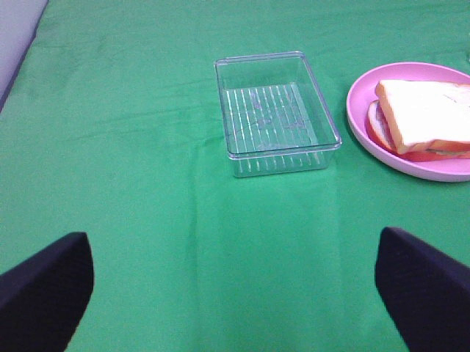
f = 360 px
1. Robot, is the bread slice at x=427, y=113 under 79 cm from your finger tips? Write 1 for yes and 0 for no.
1
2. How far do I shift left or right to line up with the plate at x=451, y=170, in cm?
right by 26.5
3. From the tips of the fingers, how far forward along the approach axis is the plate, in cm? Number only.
30.0
